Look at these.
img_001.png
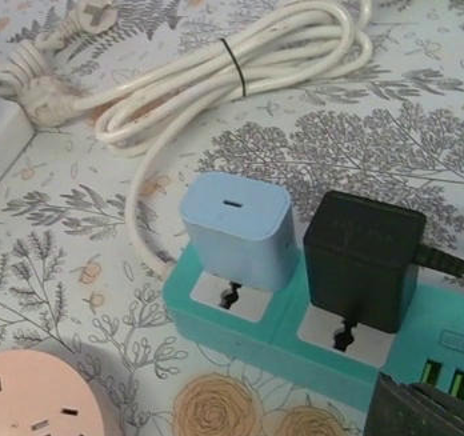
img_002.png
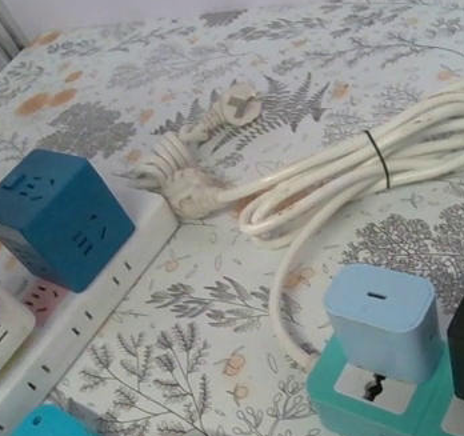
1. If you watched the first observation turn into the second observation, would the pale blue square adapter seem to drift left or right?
Right.
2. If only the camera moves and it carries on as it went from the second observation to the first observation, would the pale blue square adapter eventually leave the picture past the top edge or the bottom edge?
The top edge.
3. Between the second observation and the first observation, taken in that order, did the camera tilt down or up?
Down.
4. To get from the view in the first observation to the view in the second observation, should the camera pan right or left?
Left.
